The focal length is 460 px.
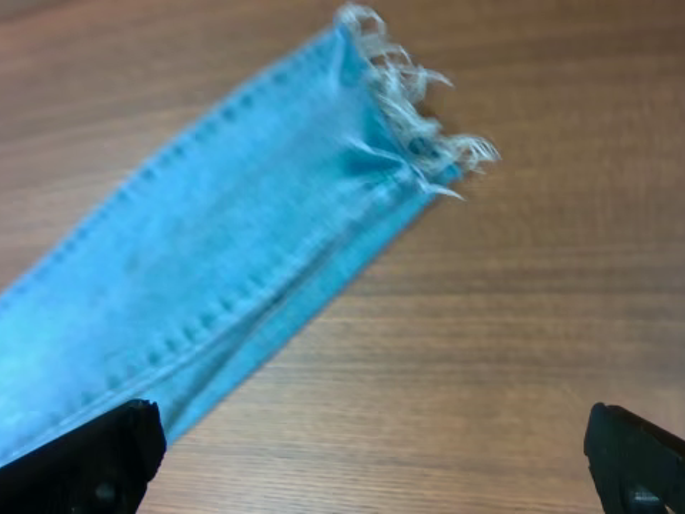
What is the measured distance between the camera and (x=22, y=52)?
365mm

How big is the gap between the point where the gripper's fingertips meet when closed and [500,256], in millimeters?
179

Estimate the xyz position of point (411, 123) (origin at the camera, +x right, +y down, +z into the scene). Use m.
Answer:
(0.041, -0.078, 0.267)

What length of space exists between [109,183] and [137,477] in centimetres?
29.2

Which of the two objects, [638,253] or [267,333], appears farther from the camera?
[267,333]

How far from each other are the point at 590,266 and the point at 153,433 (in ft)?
0.724

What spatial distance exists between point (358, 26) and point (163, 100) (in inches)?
5.63

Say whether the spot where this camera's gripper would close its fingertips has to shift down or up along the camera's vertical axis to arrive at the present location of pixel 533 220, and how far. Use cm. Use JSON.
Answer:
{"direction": "up", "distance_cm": 5.4}

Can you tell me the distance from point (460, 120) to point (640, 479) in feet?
0.712

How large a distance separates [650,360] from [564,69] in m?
0.160

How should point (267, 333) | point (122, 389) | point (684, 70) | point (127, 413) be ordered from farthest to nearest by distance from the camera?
point (122, 389) > point (267, 333) > point (684, 70) > point (127, 413)

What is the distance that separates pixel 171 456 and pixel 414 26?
1.033 ft

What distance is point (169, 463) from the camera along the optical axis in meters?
0.319

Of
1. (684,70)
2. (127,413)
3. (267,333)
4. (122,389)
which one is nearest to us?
(127,413)

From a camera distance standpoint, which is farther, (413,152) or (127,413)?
(413,152)

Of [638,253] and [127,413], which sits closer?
[127,413]

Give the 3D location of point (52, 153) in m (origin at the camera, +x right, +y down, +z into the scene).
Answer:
(-0.214, -0.077, 0.355)

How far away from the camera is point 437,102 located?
0.263 meters

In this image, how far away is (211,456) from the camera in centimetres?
30.8

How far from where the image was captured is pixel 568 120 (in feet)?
0.785

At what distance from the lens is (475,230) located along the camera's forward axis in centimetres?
25.5

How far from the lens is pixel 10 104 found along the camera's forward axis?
14.51 inches

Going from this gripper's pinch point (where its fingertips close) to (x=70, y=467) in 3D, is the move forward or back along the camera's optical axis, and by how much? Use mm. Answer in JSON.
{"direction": "back", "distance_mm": 23}

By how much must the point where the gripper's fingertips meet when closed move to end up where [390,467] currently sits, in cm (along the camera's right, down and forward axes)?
(2.2, 8.9, 17.4)

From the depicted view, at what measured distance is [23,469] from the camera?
6.6 cm

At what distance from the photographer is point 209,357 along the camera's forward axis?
309 mm

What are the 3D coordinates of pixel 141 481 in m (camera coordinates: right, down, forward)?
(-0.039, 0.043, 0.092)
